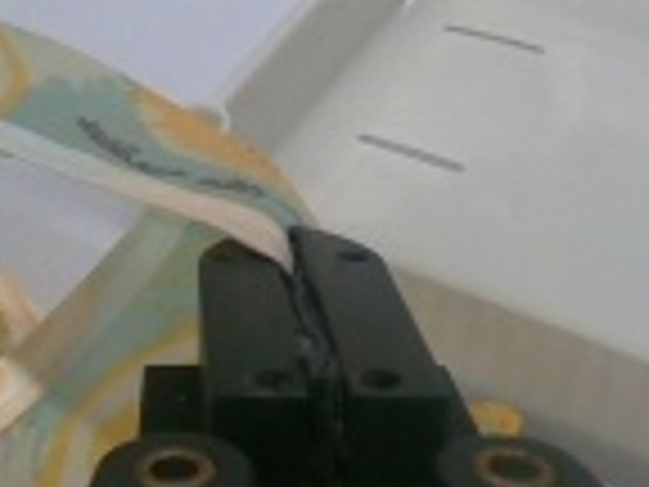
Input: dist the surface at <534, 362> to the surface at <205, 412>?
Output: 16.1 cm.
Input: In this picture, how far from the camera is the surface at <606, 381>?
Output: 22.2 cm.
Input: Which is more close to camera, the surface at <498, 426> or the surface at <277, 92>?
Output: The surface at <498, 426>.
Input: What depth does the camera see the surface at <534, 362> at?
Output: 23.0 cm.
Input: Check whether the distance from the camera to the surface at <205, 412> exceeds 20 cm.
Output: No.
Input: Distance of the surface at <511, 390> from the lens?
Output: 24.0 cm.
